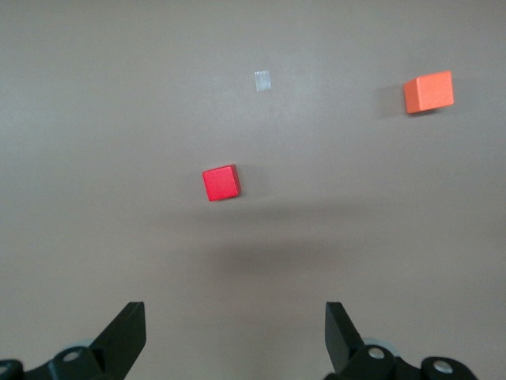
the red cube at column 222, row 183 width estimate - 5.4 centimeters
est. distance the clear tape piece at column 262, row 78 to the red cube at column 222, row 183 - 18.5 centimeters
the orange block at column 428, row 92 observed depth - 45.6 centimeters
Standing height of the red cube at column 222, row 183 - 4.7 centimeters
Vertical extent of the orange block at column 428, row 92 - 3.9 centimeters
